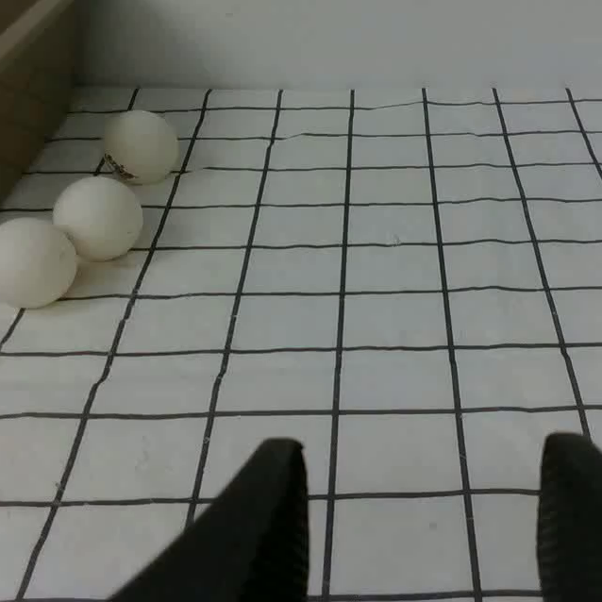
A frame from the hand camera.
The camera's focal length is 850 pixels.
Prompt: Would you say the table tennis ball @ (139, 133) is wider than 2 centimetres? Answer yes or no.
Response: yes

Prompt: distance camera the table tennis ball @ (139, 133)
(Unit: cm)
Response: 47.2

